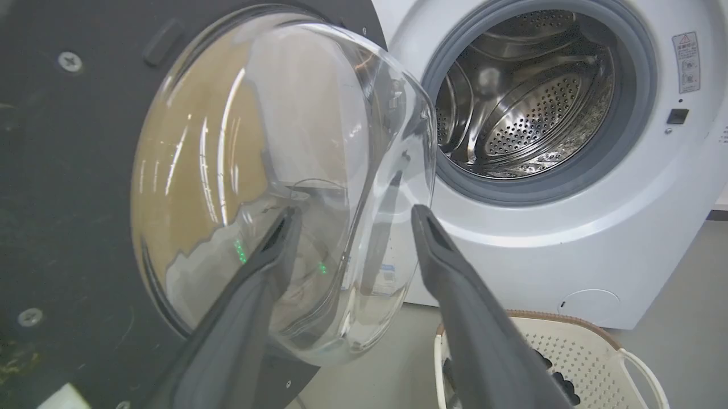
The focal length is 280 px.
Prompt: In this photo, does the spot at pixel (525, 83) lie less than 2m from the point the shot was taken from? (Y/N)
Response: Y

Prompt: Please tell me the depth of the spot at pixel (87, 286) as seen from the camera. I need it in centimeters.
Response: about 12.9cm

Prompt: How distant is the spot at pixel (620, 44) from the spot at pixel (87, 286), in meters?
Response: about 0.595m

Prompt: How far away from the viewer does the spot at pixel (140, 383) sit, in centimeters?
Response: about 15.7cm

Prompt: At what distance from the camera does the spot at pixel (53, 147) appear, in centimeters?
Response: about 11.2cm

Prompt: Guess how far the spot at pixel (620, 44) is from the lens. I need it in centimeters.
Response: about 35.8cm

